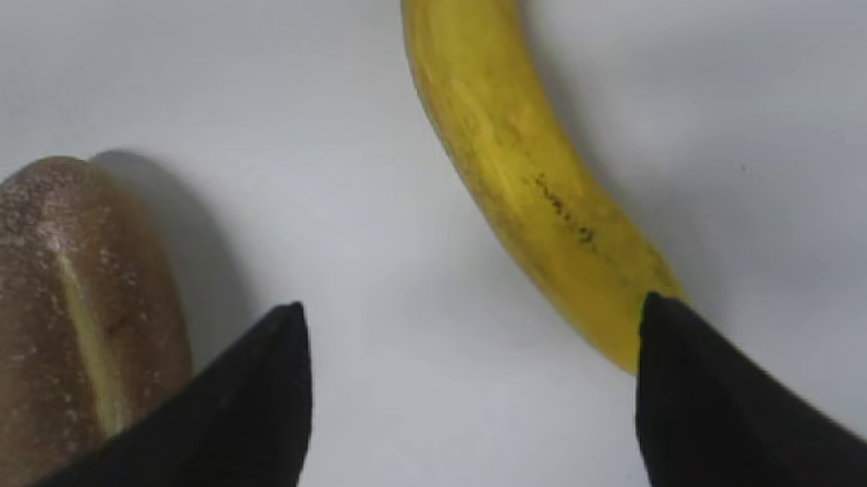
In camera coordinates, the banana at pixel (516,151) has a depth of 21.2 centimetres.
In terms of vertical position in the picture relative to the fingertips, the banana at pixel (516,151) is further up.
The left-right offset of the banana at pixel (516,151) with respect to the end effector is 1.4 centimetres right.
